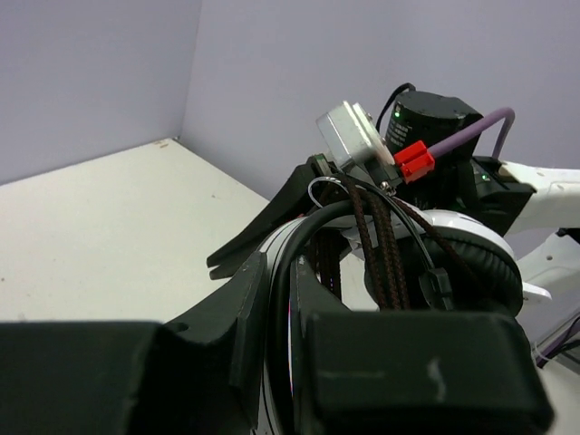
Given point <565, 401> and point <189, 135>, return the one closer to the camera.
Point <565, 401>.
Given point <468, 141> and point <374, 261>, return the one closer to the camera.
Point <374, 261>.
Given point <473, 198> and point <271, 152>, return the one closer to the camera.
Point <473, 198>.
